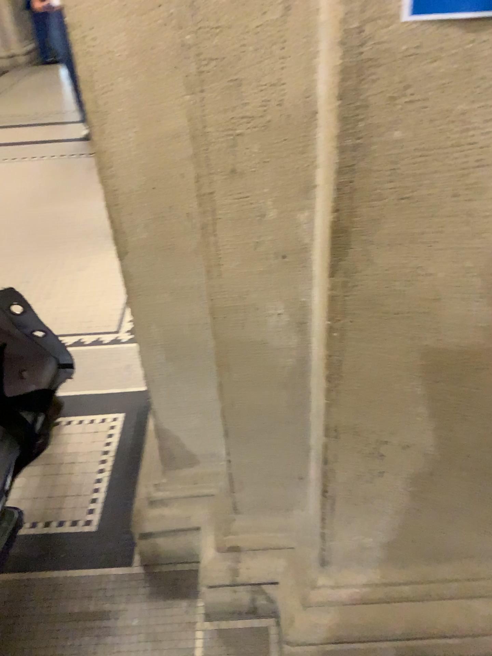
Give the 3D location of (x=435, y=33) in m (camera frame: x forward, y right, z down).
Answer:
(0.58, 0.20, -0.31)

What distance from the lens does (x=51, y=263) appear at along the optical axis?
2.96 m

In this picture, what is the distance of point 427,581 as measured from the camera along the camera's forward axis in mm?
1162

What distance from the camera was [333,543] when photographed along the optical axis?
111 cm

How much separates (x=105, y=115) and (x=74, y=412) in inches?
53.1

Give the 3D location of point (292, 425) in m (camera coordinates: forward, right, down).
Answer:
(1.11, 0.09, 0.20)

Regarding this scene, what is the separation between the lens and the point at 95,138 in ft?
3.00

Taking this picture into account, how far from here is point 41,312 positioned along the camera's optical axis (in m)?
2.53

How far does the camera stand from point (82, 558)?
152 centimetres

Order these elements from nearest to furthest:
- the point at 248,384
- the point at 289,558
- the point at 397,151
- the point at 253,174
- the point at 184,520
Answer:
1. the point at 397,151
2. the point at 253,174
3. the point at 248,384
4. the point at 289,558
5. the point at 184,520

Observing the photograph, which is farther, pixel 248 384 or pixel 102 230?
pixel 102 230

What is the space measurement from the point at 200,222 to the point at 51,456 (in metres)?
1.28

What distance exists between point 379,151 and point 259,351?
1.47 feet

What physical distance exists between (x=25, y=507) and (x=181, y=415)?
28.4 inches

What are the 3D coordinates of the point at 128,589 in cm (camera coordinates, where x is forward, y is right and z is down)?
(144, -31, 69)

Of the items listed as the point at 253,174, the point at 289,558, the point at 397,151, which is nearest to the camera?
the point at 397,151

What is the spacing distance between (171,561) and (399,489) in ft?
2.46

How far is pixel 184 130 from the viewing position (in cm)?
92

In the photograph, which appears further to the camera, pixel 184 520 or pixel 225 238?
pixel 184 520

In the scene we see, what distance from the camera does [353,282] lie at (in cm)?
75

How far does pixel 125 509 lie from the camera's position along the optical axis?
164 centimetres

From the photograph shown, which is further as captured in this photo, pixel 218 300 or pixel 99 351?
pixel 99 351

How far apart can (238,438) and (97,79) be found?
2.31ft
